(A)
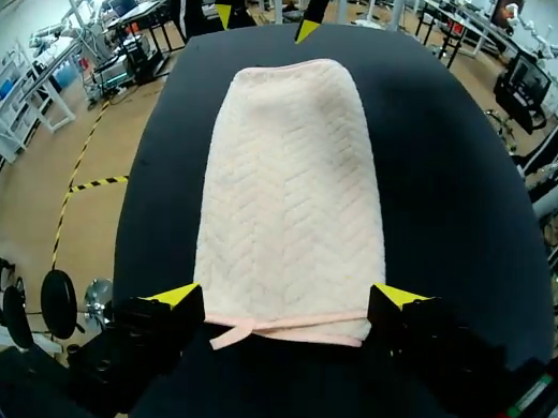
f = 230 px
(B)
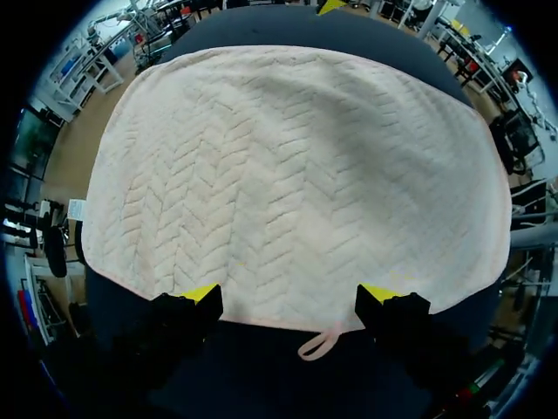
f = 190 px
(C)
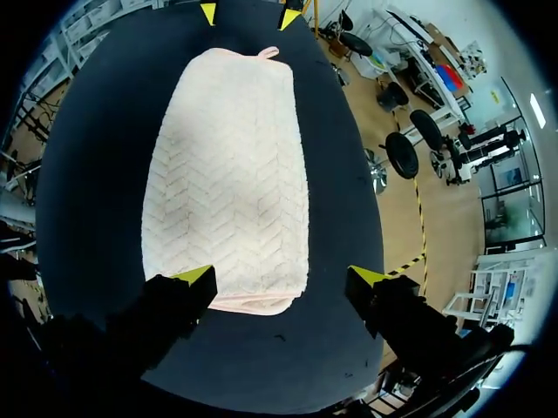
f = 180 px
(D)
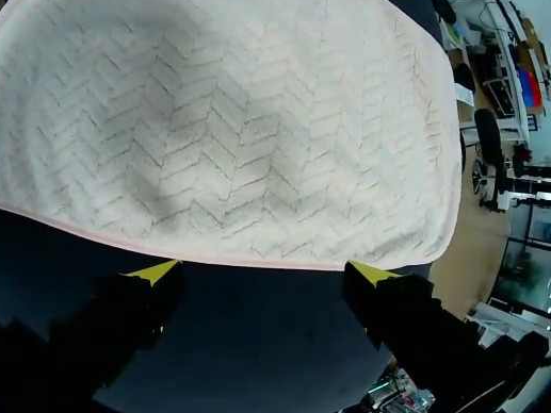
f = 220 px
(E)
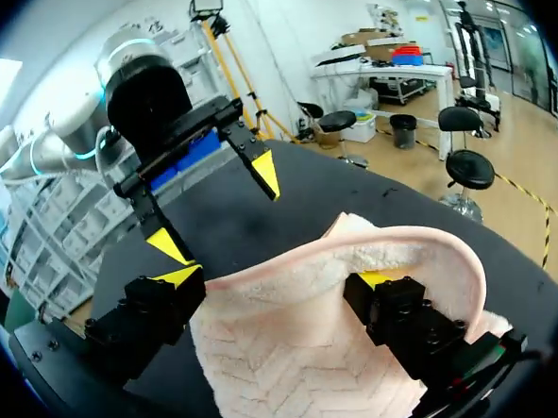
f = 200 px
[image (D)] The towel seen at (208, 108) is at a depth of 15.0 cm.
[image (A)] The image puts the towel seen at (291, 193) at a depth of 21.6 cm.
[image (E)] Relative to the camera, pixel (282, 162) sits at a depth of 42.8 cm.
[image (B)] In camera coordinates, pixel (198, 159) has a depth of 15.2 cm.
